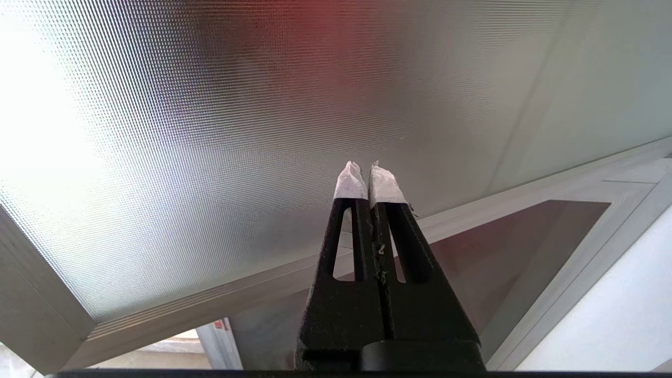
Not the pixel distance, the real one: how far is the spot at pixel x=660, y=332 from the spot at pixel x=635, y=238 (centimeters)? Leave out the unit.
12.3
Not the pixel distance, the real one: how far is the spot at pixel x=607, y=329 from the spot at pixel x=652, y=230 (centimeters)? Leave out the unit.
17.6
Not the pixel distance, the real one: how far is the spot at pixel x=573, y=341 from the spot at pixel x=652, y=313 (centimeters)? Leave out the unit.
17.2
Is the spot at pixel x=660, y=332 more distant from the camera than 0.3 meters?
Yes
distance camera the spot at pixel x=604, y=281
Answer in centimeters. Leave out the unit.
52.7
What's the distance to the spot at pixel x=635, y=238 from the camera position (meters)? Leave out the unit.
0.467
